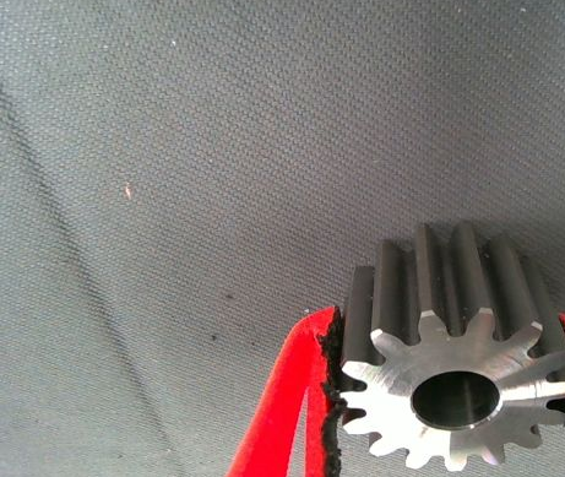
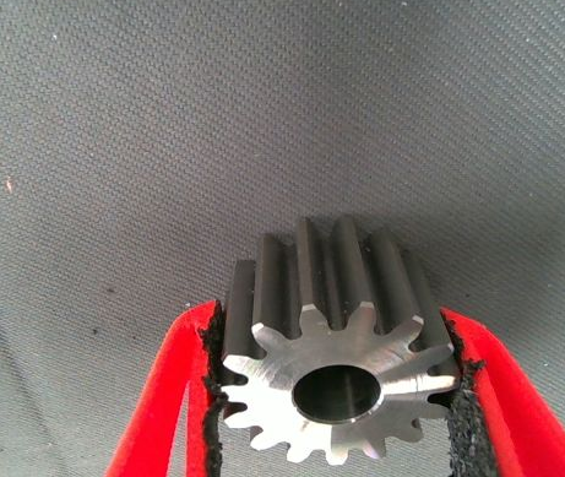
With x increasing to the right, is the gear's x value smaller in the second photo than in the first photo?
yes

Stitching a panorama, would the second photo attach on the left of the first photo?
no

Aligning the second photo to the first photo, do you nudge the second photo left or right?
right

